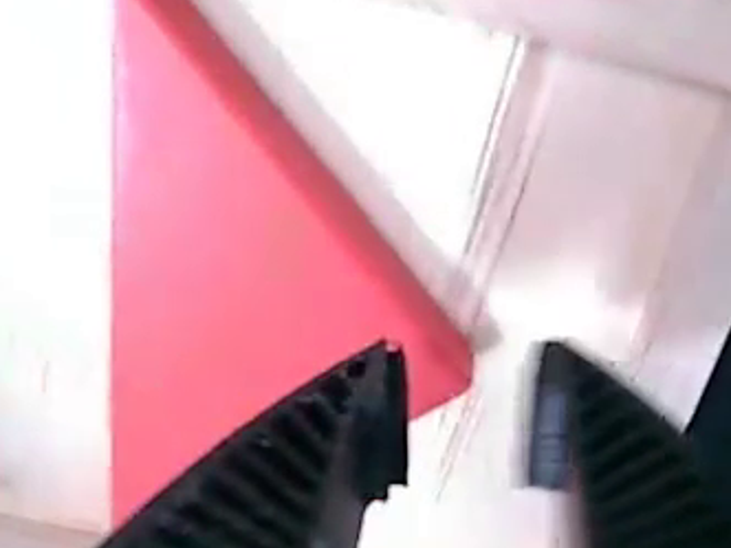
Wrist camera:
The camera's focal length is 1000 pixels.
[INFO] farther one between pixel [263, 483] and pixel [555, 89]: Pixel [555, 89]
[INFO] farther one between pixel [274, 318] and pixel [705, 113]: Pixel [274, 318]
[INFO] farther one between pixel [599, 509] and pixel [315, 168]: Pixel [315, 168]
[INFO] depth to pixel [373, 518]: 168 millimeters
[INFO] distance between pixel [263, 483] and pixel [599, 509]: 35 millimeters
